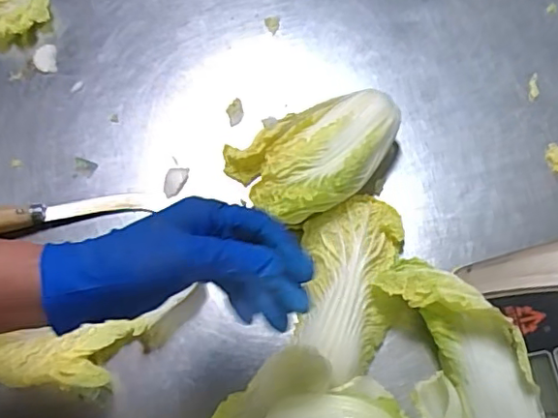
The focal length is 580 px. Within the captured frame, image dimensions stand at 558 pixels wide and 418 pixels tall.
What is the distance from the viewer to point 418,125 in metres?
0.569

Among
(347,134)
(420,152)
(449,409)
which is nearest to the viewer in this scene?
(449,409)

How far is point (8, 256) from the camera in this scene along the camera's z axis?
1.068 ft

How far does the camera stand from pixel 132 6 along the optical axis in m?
0.650

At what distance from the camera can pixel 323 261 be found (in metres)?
0.488

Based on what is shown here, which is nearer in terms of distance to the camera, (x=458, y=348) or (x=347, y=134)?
(x=458, y=348)

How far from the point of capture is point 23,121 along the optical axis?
0.603 metres

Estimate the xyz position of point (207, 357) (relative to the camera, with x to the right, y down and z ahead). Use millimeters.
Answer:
(-59, 125, 490)

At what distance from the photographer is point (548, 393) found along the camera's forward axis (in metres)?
0.407

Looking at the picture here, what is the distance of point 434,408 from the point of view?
0.450m

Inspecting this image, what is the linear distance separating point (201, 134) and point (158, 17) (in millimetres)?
168

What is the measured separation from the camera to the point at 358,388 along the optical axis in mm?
456

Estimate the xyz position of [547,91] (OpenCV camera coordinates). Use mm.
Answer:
(271, -118, 571)

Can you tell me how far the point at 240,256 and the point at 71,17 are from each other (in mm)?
452

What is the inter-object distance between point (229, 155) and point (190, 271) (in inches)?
9.65

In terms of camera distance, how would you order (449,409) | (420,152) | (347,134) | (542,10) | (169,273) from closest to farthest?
(169,273), (449,409), (347,134), (420,152), (542,10)

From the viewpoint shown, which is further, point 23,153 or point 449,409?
point 23,153

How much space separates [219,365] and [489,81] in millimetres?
380

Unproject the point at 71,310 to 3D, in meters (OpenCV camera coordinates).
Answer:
(-0.116, 0.057, 0.328)

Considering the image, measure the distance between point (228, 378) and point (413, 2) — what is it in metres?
0.434

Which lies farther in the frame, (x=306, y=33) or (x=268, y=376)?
(x=306, y=33)

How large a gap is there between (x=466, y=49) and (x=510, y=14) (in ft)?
0.225

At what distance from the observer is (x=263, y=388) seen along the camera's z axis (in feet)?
1.471
